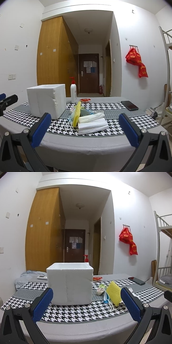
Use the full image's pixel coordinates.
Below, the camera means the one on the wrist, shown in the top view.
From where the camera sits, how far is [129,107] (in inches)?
17.75

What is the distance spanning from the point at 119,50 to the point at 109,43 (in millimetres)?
968

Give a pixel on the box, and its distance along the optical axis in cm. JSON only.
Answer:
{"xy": [46, 101], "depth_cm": 34.4}

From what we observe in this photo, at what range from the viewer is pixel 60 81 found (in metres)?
1.74

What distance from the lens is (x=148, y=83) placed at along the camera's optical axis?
4.497ft

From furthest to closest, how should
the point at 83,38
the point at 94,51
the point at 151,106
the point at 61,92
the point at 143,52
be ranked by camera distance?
the point at 94,51
the point at 83,38
the point at 151,106
the point at 143,52
the point at 61,92

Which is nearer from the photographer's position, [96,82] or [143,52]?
[143,52]

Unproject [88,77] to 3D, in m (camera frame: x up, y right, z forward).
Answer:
(0.410, 0.123, 4.081)

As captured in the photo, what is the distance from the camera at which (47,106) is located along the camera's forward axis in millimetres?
347

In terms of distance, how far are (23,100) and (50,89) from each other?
1353mm

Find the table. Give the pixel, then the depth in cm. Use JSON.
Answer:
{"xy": [84, 142], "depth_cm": 21.6}

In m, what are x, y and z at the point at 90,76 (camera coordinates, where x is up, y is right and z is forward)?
(0.482, 0.236, 4.062)

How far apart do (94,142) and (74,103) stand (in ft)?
1.34

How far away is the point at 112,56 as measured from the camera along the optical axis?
81.35 inches

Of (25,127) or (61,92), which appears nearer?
(25,127)

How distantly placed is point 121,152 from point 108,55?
299.4 centimetres

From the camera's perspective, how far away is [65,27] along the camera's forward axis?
180.5cm

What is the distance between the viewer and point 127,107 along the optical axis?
457 mm

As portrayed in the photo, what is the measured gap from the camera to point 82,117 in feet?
1.05
